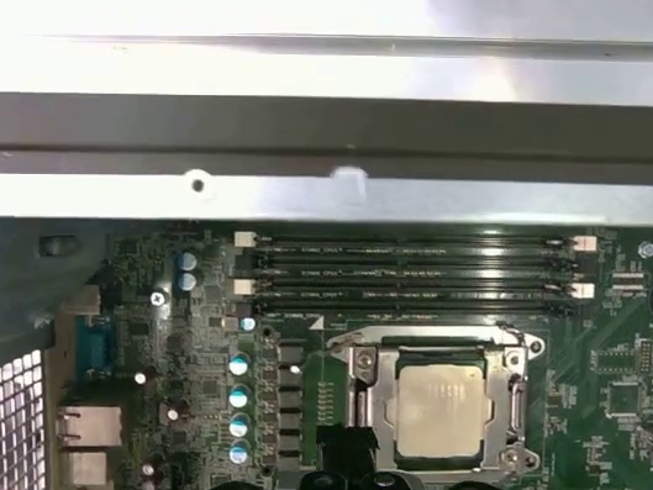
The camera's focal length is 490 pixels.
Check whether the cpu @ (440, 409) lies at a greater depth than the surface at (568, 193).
Yes.
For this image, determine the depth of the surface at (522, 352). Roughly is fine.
0.23 m.
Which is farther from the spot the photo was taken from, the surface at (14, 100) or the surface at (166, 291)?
The surface at (166, 291).
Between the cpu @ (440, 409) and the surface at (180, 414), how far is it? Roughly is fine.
0.12 m.
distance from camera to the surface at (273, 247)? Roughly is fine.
0.22 m.
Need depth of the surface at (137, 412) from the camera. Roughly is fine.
0.22 m.
